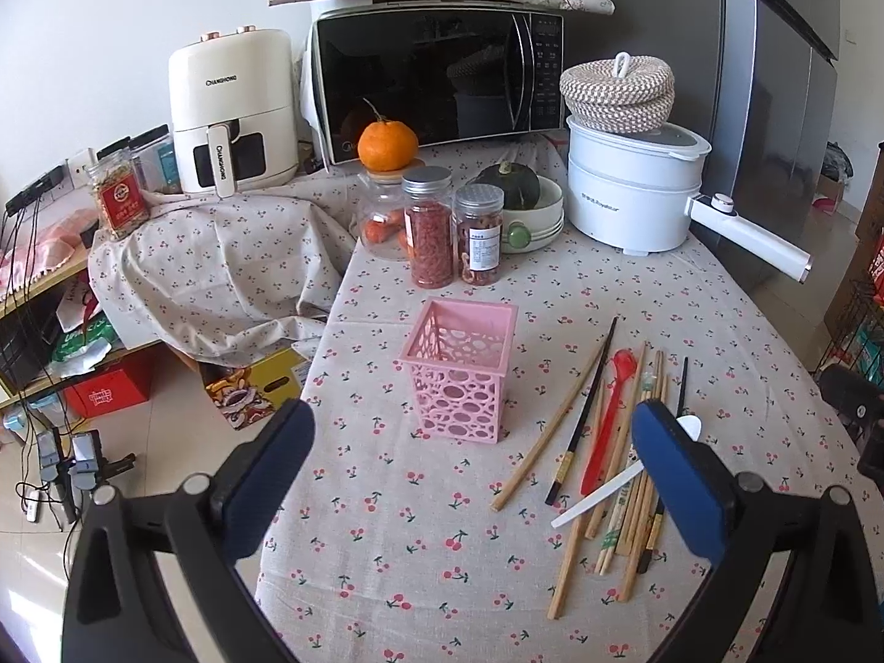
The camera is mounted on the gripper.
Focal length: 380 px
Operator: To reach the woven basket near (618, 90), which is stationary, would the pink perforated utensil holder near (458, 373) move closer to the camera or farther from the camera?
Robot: farther
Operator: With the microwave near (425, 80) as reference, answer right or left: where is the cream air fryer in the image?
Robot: left
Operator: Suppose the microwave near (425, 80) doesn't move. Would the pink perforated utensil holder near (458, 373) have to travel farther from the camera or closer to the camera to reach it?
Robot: farther
